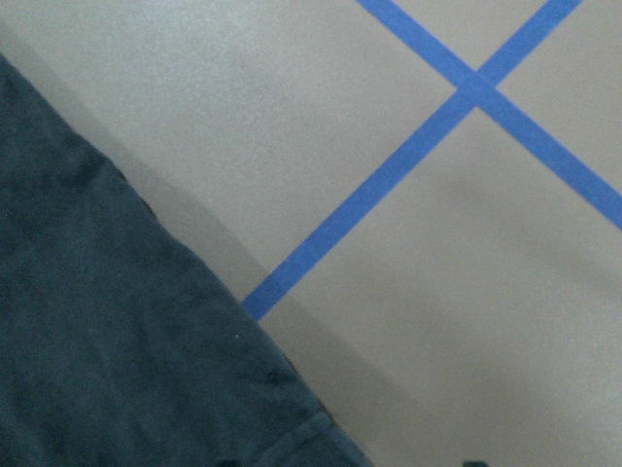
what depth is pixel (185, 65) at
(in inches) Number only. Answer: 7.8
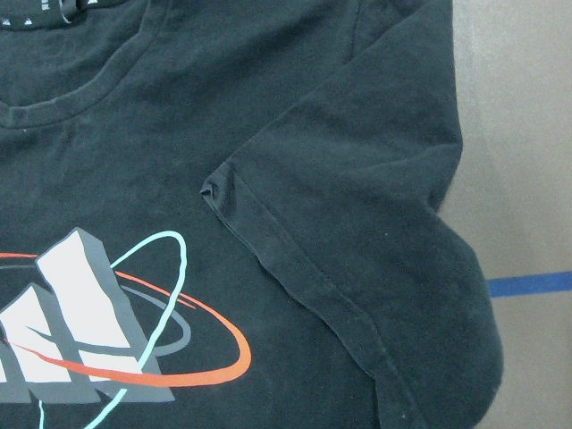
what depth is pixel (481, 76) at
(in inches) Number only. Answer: 9.0
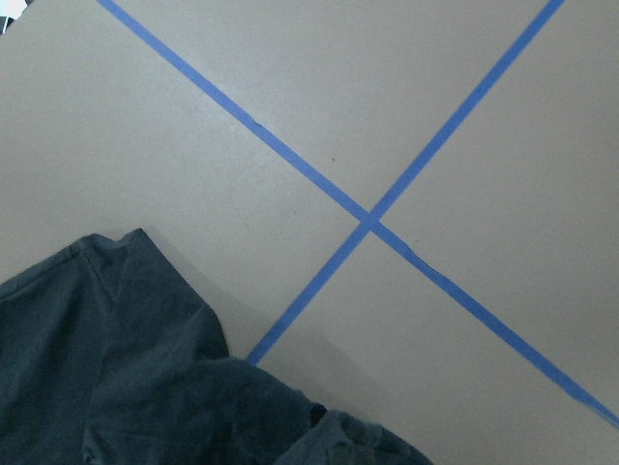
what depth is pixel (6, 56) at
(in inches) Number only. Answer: 17.3
